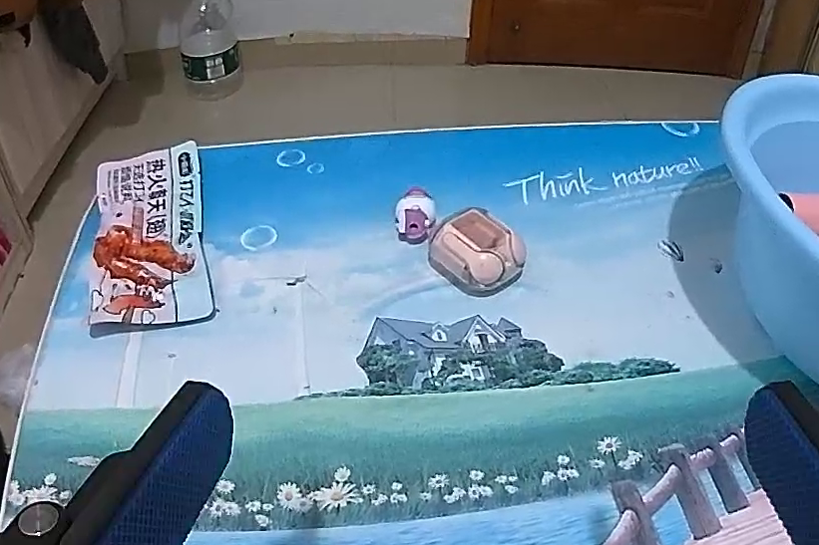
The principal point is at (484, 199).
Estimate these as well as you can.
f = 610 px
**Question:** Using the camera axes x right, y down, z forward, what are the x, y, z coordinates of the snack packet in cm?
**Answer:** -19.1, 2.2, 30.8

